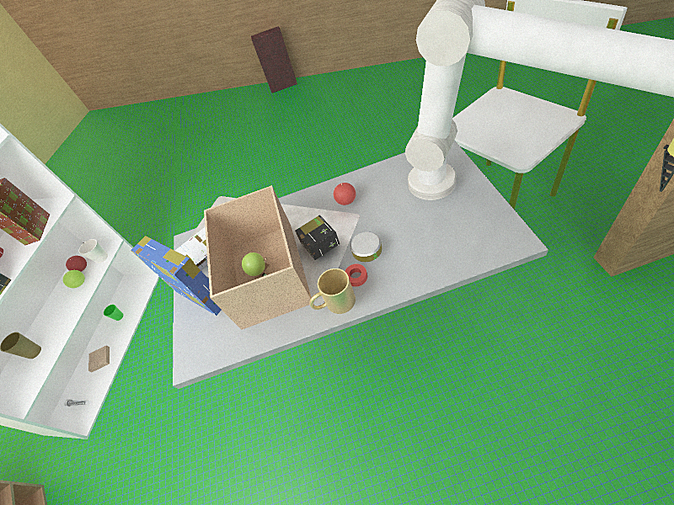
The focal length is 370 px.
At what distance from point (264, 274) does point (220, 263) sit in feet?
0.42

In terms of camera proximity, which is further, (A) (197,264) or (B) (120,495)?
(B) (120,495)

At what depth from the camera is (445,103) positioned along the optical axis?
0.86m

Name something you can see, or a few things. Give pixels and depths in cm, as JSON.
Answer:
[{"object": "box", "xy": [318, 236], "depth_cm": 102.5}, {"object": "can", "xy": [366, 247], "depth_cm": 99.6}]

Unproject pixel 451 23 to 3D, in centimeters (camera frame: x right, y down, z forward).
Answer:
(21.6, -43.4, 69.7)

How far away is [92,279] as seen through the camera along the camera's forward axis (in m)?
1.73

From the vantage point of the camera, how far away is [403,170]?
3.909 feet

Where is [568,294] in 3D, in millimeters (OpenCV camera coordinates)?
(966, 174, 1541)

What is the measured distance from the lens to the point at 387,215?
1092 millimetres

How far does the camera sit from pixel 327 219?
3.724 feet

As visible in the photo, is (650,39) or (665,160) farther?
(665,160)

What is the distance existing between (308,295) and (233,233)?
33.5 centimetres

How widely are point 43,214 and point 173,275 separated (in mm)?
1084

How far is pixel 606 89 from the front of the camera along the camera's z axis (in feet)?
7.32

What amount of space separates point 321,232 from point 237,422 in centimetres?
97.1

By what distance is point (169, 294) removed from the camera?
2.01 m

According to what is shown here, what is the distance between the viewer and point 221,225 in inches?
42.08

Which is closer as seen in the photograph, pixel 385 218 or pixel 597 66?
pixel 597 66
